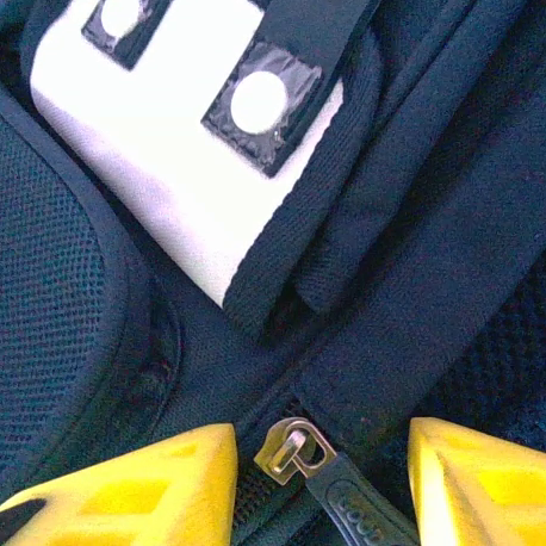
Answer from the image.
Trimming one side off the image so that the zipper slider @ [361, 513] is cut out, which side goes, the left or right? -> right
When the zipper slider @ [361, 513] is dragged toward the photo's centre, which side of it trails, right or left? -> right
